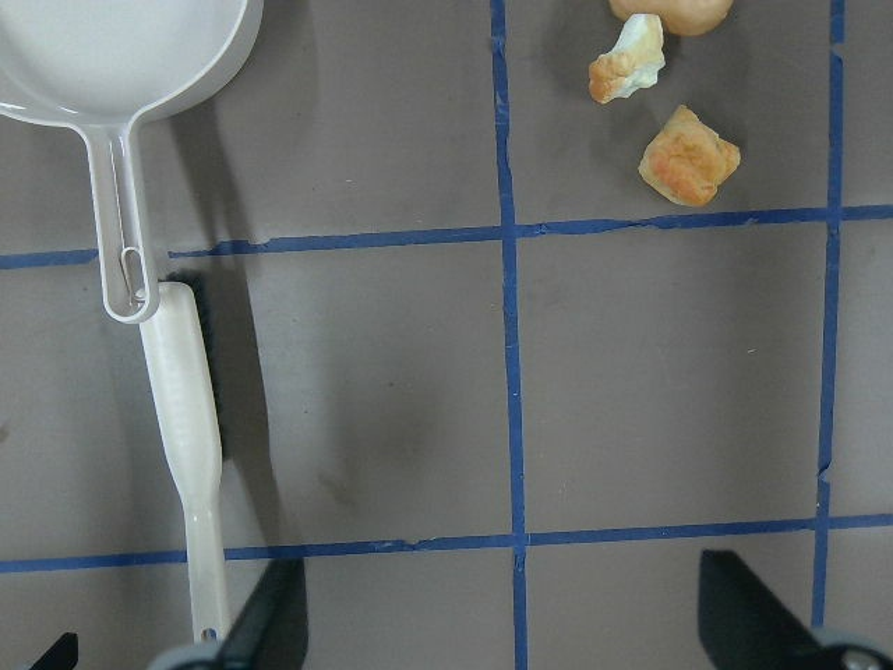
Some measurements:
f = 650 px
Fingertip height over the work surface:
0.329 metres
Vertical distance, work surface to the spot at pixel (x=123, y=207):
0.072 metres
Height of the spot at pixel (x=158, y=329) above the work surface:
0.053 metres
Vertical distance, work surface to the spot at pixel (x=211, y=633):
0.074 metres
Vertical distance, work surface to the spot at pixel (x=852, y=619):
0.000 metres
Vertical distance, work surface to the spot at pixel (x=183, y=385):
0.051 metres
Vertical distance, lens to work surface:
0.479 metres
